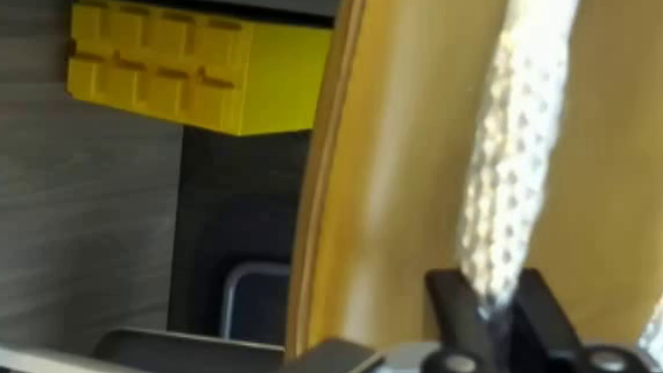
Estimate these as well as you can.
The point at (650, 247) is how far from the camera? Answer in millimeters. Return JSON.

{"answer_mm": 435}

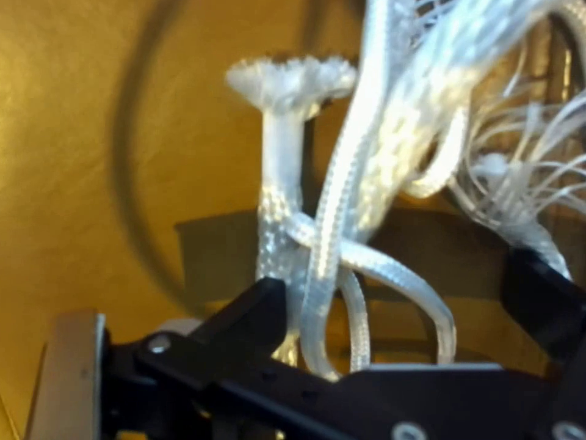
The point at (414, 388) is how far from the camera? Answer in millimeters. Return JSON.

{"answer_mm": 87}

